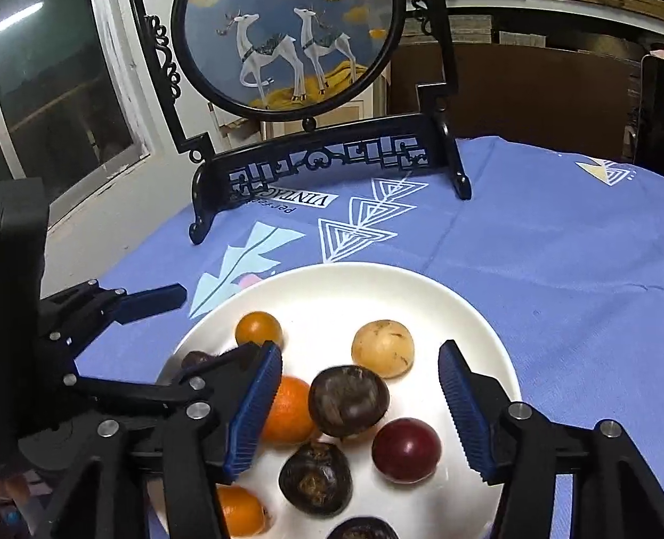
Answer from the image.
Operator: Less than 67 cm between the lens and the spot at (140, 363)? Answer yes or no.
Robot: Yes.
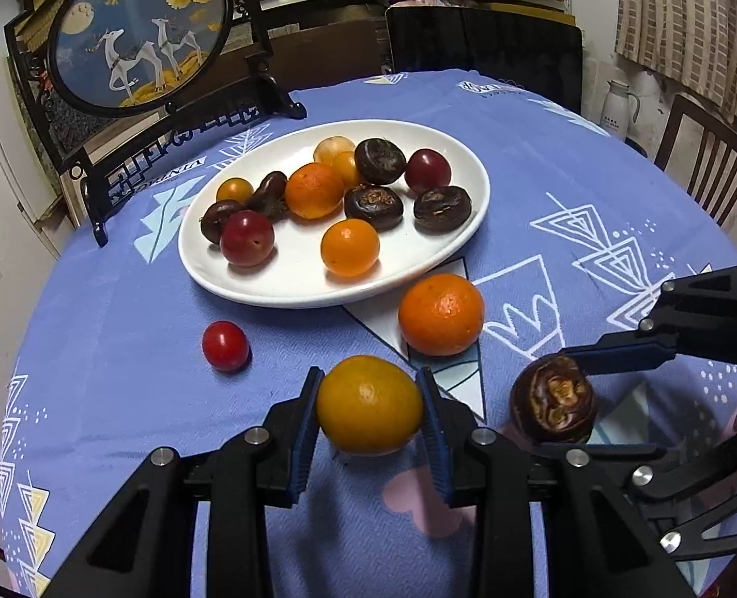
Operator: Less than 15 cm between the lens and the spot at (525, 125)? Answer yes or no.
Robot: No.
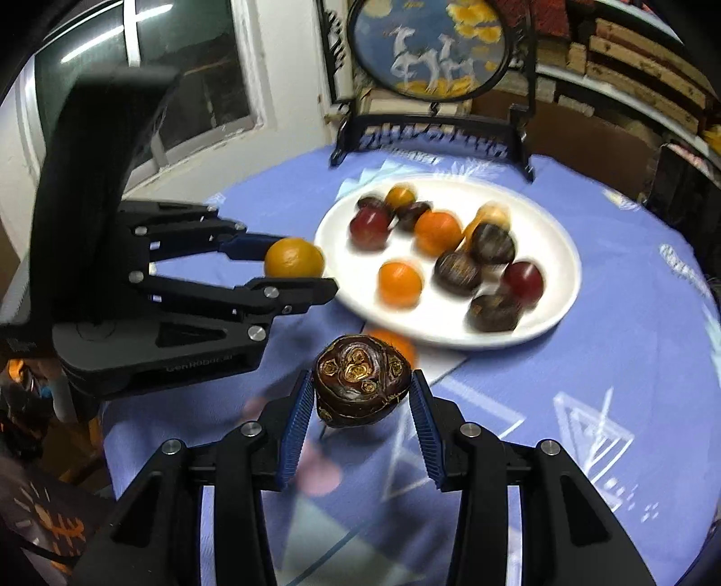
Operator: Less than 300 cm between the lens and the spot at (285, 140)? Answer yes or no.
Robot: Yes.
